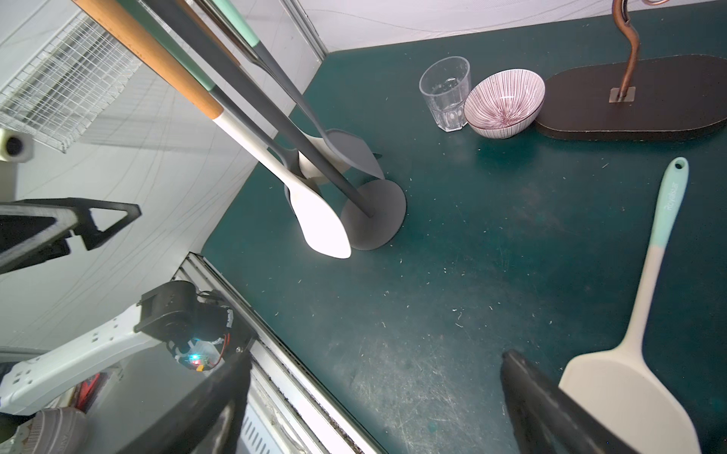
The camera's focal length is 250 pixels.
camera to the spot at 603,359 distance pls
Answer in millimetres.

Approx. 249 millimetres

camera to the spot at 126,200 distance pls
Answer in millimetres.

Approx. 601 millimetres

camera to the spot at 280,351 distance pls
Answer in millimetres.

Approx. 443 millimetres

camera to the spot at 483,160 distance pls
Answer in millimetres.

Approx. 423 millimetres

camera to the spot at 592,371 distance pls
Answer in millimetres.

Approx. 244 millimetres

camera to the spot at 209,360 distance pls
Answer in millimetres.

Approx. 488 millimetres

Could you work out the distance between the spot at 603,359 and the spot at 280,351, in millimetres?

Approx. 440 millimetres

